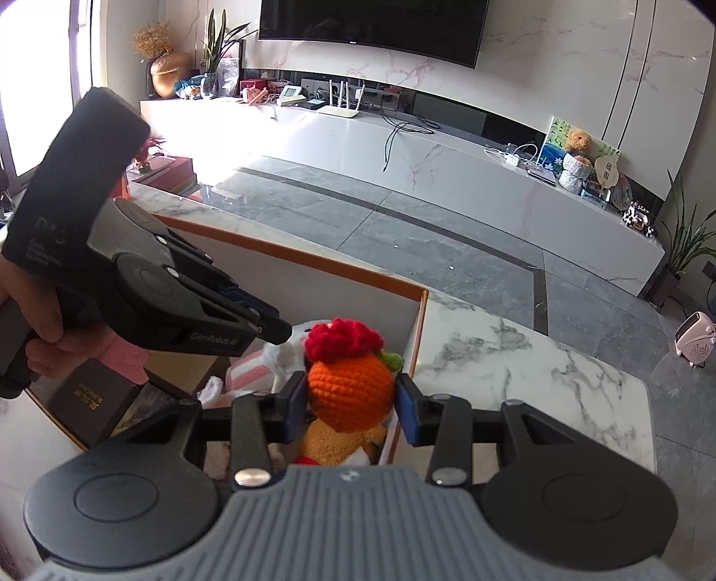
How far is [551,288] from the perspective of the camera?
1201mm

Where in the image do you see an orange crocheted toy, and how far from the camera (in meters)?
(351, 389), 0.124 meters

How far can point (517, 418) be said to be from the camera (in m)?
0.078

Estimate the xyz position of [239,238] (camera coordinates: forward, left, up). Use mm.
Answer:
(281, 101, 56)

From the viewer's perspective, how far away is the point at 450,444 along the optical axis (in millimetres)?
73

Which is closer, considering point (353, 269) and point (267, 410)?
point (267, 410)

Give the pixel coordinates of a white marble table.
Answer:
[515, 358]

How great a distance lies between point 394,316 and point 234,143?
1943 mm

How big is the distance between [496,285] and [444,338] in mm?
887

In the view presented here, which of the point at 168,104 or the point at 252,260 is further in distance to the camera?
the point at 168,104

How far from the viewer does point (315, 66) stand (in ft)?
5.107

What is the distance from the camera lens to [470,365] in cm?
36.2

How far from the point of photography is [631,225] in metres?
1.159

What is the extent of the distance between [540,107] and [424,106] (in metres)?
0.617

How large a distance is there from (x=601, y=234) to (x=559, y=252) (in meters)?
0.241

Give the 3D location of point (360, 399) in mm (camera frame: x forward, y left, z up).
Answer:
(123, -2, -37)

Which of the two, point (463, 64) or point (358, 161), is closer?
point (463, 64)

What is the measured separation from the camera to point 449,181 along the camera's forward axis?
4.750ft

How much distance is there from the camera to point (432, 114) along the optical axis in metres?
1.551
